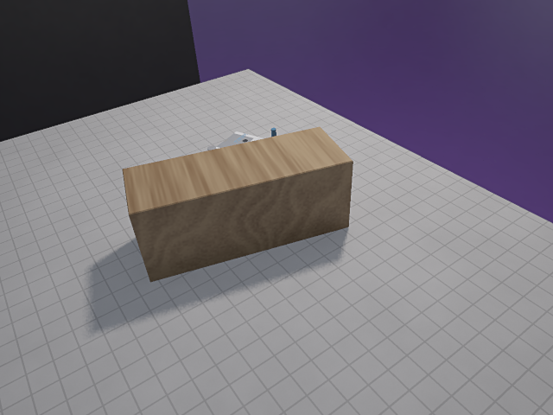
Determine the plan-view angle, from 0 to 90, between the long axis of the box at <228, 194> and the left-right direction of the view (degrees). 20 degrees
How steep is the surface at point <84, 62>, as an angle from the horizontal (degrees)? 90 degrees
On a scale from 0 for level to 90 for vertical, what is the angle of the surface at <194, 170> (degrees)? 0 degrees
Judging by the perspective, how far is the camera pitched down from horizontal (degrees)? 38 degrees
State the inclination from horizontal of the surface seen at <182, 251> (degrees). 90 degrees
